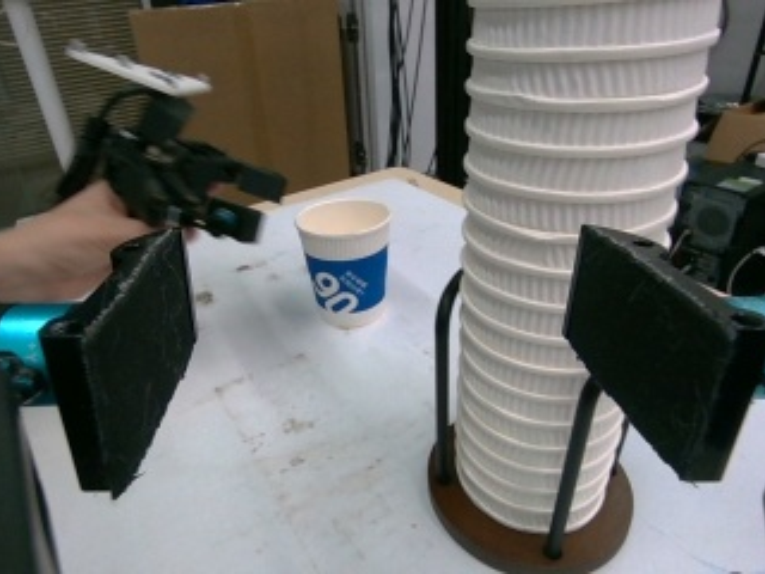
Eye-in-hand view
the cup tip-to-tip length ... 10.8cm
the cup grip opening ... 6.4cm
